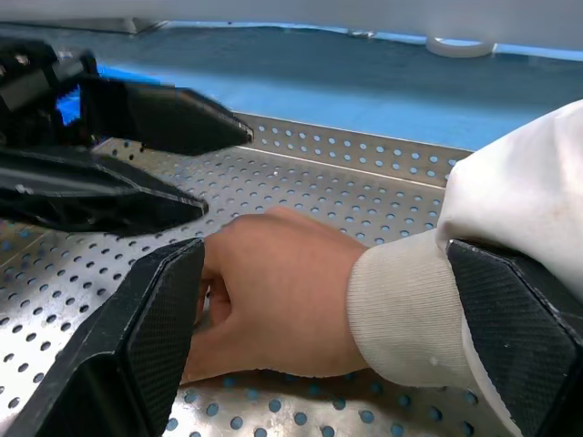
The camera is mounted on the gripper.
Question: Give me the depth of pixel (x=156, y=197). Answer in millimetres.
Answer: 97 mm

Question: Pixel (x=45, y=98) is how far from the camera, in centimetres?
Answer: 13 cm

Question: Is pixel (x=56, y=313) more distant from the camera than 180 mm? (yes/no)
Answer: yes

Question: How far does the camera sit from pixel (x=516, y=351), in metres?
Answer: 0.07 m

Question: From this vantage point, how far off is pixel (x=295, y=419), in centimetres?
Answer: 17 cm

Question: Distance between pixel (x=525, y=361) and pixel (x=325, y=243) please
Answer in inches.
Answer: 4 in

